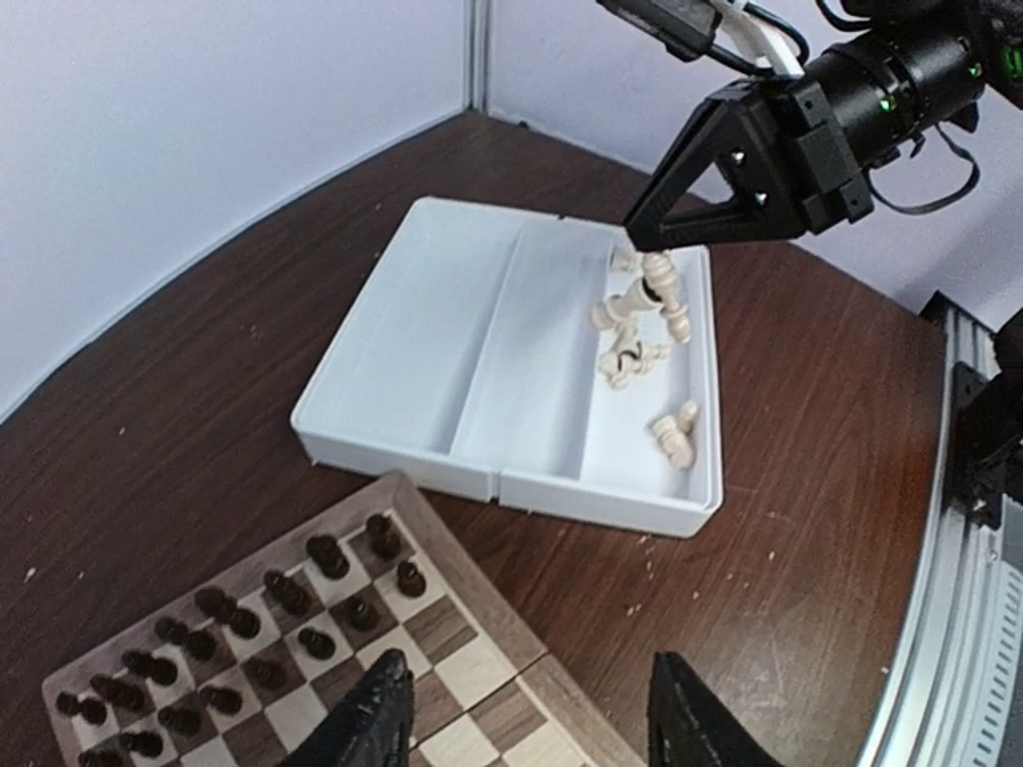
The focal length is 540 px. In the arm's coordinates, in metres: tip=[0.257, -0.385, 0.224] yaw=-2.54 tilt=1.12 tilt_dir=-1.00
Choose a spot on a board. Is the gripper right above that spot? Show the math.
Board: at (496, 699)
Spot straight below the gripper: (510, 740)
Offset right in the image ≈ -0.007 m
Offset up in the image ≈ 0.022 m
Image right, in the arm's axes = (cos(yaw), sin(yaw)) = (cos(-2.54), sin(-2.54)) = (-0.824, -0.566)
Image up, in the arm's axes = (-sin(yaw), cos(yaw)) = (0.566, -0.824)
Move = offset right · image right + offset up · image up = -0.007 · (-0.824, -0.566) + 0.022 · (0.566, -0.824) = (0.018, -0.014) m
Goal = tip + move = (0.257, -0.385) + (0.018, -0.014) = (0.275, -0.399) m
Distance to move = √(0.018² + (-0.014)²) = 0.023 m
Lined up (within 0.02 m)? 0.023 ≥ 0.02, so no
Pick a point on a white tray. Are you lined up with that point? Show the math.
White tray: at (456, 379)
Spot straight below the gripper: (510, 740)
Offset right in the image ≈ -0.045 m
Offset up in the image ≈ 0.248 m
Image right, in the arm's axes = (cos(yaw), sin(yaw)) = (cos(-2.54), sin(-2.54)) = (-0.824, -0.566)
Image up, in the arm's axes = (-sin(yaw), cos(yaw)) = (0.566, -0.824)
Move = offset right · image right + offset up · image up = -0.045 · (-0.824, -0.566) + 0.248 · (0.566, -0.824) = (0.177, -0.179) m
Goal = tip + move = (0.257, -0.385) + (0.177, -0.179) = (0.434, -0.564) m
Distance to move = √(0.177² + (-0.179)²) = 0.252 m
Lined up (within 0.02 m)? 0.252 ≥ 0.02, so no
